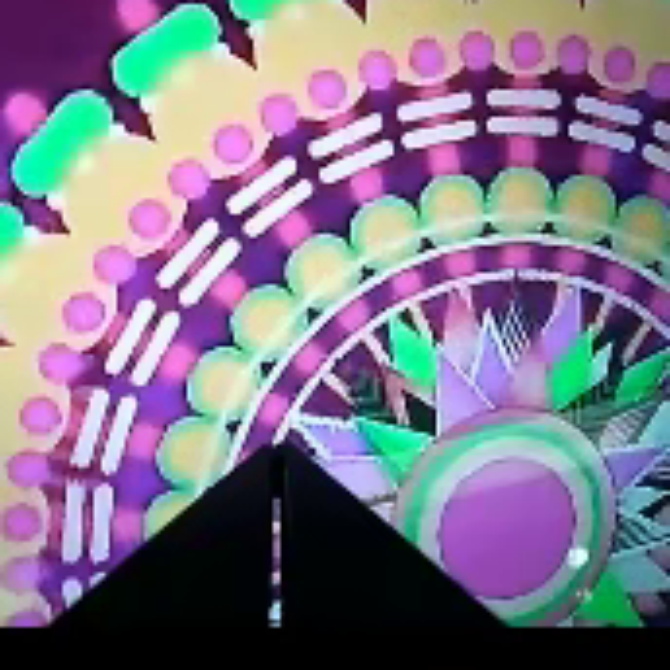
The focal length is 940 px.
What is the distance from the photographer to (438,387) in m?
0.467

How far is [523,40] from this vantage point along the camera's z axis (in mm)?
448

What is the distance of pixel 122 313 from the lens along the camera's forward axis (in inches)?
16.79

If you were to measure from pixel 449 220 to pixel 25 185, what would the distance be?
19.9 centimetres

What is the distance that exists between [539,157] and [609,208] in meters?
0.045

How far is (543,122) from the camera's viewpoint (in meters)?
0.457

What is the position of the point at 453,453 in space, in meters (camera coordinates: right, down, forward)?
(0.059, 0.059, 0.474)

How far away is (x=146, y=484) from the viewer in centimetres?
44.2

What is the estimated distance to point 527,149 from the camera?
18.01 inches

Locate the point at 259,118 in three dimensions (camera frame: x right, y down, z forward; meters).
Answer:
(-0.035, -0.099, 0.426)

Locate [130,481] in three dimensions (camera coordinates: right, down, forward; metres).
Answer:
(-0.097, 0.069, 0.440)

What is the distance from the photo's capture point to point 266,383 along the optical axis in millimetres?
448

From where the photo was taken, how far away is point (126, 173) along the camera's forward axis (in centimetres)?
41.6

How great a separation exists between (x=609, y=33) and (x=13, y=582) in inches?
15.22

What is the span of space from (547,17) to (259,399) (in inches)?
8.95

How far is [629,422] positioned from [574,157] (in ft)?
0.456

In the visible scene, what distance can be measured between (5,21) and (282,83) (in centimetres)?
12.4

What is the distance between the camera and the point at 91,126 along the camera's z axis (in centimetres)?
40.8
